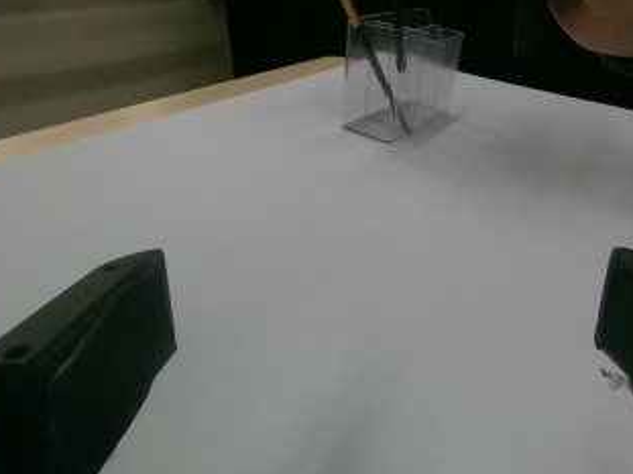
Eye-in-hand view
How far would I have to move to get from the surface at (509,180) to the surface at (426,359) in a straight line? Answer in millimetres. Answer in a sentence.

As the crow flies, the surface at (509,180) to the surface at (426,359) is 219mm.

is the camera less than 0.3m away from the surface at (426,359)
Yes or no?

yes

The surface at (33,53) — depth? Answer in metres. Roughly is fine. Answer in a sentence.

The camera sees the surface at (33,53) at a depth of 1.33m.

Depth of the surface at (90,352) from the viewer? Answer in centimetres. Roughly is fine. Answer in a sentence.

The z-distance from the camera to the surface at (90,352) is 7cm.

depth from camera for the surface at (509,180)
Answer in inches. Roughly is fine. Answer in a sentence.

Along the camera's viewing axis, the surface at (509,180) is 14in out.

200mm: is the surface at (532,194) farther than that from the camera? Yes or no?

yes

